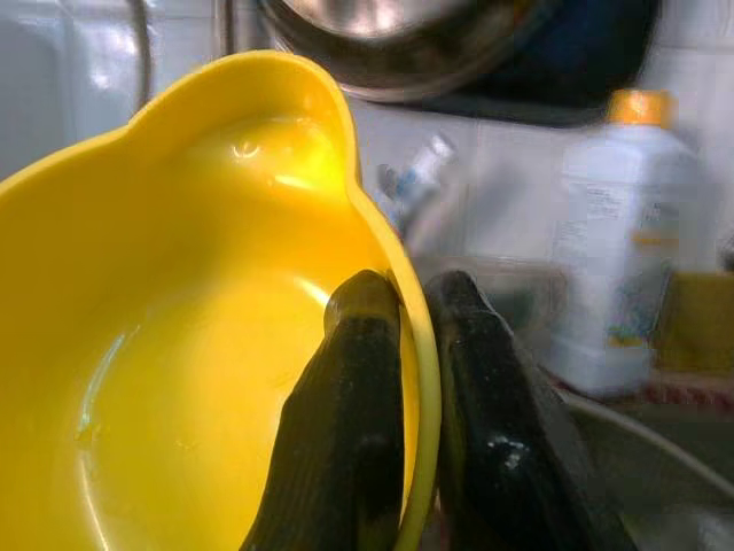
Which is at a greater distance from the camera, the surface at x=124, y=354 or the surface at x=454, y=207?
The surface at x=454, y=207
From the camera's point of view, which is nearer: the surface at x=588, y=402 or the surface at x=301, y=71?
The surface at x=301, y=71
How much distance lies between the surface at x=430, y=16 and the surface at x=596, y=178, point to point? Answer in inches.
Around 6 inches
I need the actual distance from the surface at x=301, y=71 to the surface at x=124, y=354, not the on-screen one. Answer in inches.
Around 4 inches
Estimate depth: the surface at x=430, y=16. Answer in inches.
Around 12 inches
